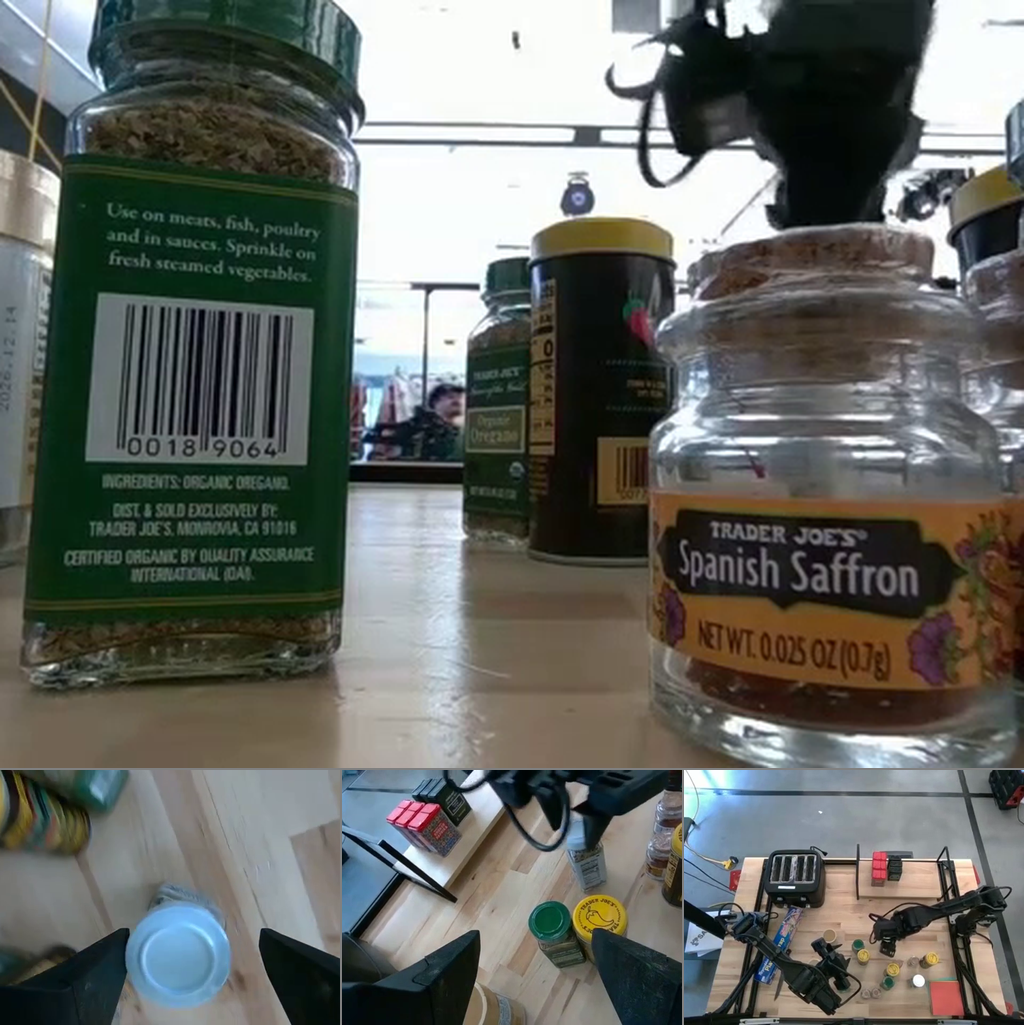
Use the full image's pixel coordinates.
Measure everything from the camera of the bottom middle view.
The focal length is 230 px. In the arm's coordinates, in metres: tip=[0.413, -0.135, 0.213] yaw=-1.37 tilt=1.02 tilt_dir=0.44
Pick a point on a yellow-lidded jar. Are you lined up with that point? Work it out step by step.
Yellow-lidded jar: pixel (602, 915)
Where the gripper would land if it went straight down: (586, 1013)
Error right in the image ≈ 0.039 m
Error up in the image ≈ 0.065 m
Image right, in the arm's axes = (cos(yaw), sin(yaw)) = (cos(-1.37), sin(-1.37)) = (0.199, -0.980)
Image up, in the arm's axes = (-sin(yaw), cos(yaw)) = (0.980, 0.199)
Move = error right * image right + error up * image up = 0.039 * (0.199, -0.980) + 0.065 * (0.980, 0.199) = (0.071, -0.025) m
New position = tip + move = (0.413, -0.135) + (0.071, -0.025) = (0.484, -0.160) m
Distance to move = sqrt(0.071^2 + (-0.025)^2) = 0.075 m
Lined up (within 0.02 m)? 0.075 >= 0.02, so no
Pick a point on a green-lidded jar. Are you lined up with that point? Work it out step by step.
Green-lidded jar: pixel (550, 922)
Where the gripper would land if it went straight down: (586, 1013)
Error right in the image ≈ -0.011 m
Error up in the image ≈ 0.068 m
Image right, in the arm's axes = (cos(yaw), sin(yaw)) = (cos(-1.37), sin(-1.37)) = (0.199, -0.980)
Image up, in the arm's axes = (-sin(yaw), cos(yaw)) = (0.980, 0.199)
Move = error right * image right + error up * image up = -0.011 * (0.199, -0.980) + 0.068 * (0.980, 0.199) = (0.064, 0.024) m
New position = tip + move = (0.413, -0.135) + (0.064, 0.024) = (0.477, -0.111) m
Distance to move = sqrt(0.064^2 + 0.024^2) = 0.068 m
Lined up (within 0.02 m)? 0.068 >= 0.02, so no
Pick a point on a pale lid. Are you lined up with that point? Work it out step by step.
Pale lid: pixel (575, 841)
Where the gripper would land if it went straight down: (586, 1013)
Error right in the image ≈ 0.031 m, after correcting for the viewing angle (in raw pixels, the point is left of the landing spot)
Error up in the image ≈ 0.168 m
Image right, in the arm's axes = (cos(yaw), sin(yaw)) = (cos(-1.37), sin(-1.37)) = (0.199, -0.980)
Image up, in the arm's axes = (-sin(yaw), cos(yaw)) = (0.980, 0.199)
Move = error right * image right + error up * image up = 0.031 * (0.199, -0.980) + 0.168 * (0.980, 0.199) = (0.171, 0.003) m
New position = tip + move = (0.413, -0.135) + (0.171, 0.003) = (0.584, -0.132) m
Distance to move = sqrt(0.171^2 + 0.003^2) = 0.171 m
Lined up (within 0.02 m)? 0.171 >= 0.02, so no
